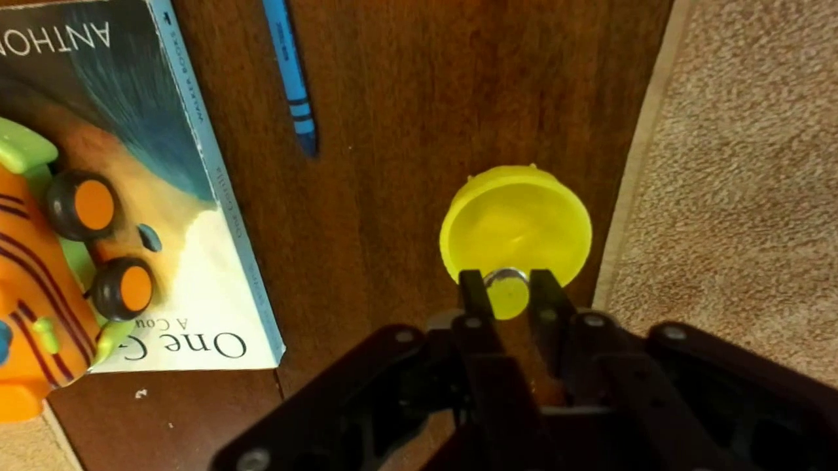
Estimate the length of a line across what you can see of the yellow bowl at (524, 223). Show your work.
Real size ≈ 5.6 cm
Edges: (442, 222), (591, 226)
Size in the image = √((591 - 442)² + (226 - 222)²) = 149 px
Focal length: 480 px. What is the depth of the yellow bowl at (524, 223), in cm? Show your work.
Depth = focal length · real size / size in the image = 480 · 5.6 / 149 = 18.0 cm
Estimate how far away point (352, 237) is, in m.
0.231
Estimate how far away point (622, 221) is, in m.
0.217
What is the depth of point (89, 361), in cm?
21.4
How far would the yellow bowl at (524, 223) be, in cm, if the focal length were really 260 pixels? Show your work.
Depth = focal length · real size / size in the image = 260 · 5.6 / 149 = 9.8 cm
